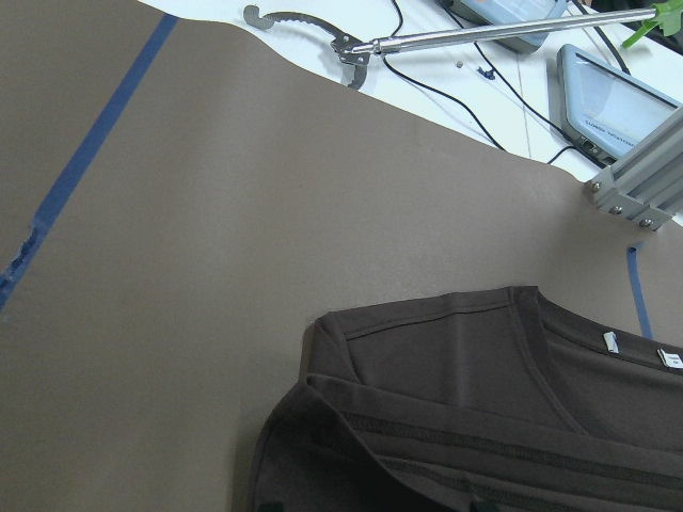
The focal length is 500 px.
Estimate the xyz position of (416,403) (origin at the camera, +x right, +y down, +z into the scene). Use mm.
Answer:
(41, 79, 270)

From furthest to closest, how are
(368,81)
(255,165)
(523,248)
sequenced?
(368,81) → (523,248) → (255,165)

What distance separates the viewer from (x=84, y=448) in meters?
0.20

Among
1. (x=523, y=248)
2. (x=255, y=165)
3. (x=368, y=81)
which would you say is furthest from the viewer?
(x=368, y=81)

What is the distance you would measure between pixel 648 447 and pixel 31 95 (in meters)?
0.43

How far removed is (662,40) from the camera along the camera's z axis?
1.02 meters

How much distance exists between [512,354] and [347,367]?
0.12 meters

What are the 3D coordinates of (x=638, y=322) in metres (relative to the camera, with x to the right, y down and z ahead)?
(0.224, 0.048, 0.374)

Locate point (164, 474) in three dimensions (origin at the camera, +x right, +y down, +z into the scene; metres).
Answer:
(-0.075, 0.092, 0.211)

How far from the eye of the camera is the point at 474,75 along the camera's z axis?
67.9 centimetres

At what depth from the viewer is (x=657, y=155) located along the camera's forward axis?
0.38 m

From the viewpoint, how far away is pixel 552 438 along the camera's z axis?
289mm

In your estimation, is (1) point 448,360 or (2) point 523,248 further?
(2) point 523,248

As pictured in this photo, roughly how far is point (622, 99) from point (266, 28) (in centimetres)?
54.2

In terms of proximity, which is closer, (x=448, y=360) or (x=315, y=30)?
(x=448, y=360)

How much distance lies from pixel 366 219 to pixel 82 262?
169 millimetres

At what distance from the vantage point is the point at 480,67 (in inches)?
27.35

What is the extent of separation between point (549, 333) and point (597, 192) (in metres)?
0.16

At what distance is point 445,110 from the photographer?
613mm

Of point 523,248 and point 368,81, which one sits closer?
point 523,248

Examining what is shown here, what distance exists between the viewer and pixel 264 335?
0.853ft

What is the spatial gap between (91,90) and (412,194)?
0.22 meters

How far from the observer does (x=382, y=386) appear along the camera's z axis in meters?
0.27
